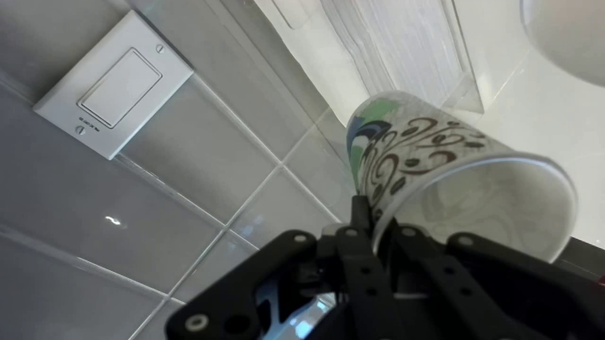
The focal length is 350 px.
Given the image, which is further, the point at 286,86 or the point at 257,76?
the point at 286,86

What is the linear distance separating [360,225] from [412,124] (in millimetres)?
64

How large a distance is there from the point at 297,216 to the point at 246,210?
8.0cm

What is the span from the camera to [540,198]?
0.16 meters

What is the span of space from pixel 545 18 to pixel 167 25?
0.934 ft

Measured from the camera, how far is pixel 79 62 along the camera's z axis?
0.926 ft

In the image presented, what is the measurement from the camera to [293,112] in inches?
16.60

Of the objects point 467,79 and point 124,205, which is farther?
point 467,79

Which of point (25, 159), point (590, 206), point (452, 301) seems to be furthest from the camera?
point (590, 206)

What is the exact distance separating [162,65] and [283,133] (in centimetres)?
15.8

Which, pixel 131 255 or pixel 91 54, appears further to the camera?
pixel 131 255

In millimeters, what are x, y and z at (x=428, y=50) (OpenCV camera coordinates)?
(122, -120, 343)

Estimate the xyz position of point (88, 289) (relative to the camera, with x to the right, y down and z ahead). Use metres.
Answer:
(-0.219, 0.118, 0.350)

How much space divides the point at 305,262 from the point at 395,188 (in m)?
0.05

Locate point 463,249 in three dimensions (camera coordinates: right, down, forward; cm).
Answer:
(5.3, 2.6, 11.6)

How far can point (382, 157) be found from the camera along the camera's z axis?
166mm

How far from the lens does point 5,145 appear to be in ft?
0.90

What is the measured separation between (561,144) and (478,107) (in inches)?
3.79

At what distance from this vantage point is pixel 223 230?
1.378ft

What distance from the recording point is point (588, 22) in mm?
173

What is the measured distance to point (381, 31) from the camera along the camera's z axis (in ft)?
1.00

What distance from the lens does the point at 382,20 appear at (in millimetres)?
302

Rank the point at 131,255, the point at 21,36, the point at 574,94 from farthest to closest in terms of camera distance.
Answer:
the point at 131,255, the point at 574,94, the point at 21,36
